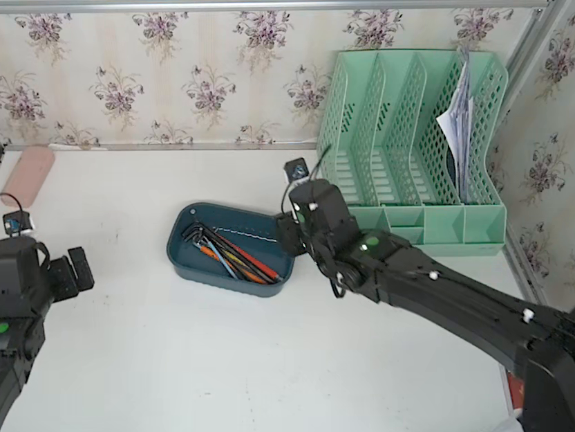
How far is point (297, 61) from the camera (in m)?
1.117
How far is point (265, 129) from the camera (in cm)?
125.0
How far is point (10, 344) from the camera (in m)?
0.558
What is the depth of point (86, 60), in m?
1.099
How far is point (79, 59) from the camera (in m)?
1.102
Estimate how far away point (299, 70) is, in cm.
113.1
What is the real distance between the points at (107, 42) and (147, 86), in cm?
13.6
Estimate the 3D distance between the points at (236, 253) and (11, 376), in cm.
54.8
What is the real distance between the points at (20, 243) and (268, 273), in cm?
50.2
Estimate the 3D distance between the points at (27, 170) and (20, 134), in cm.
13.5
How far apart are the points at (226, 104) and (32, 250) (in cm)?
66.9
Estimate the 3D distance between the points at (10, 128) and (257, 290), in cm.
72.1
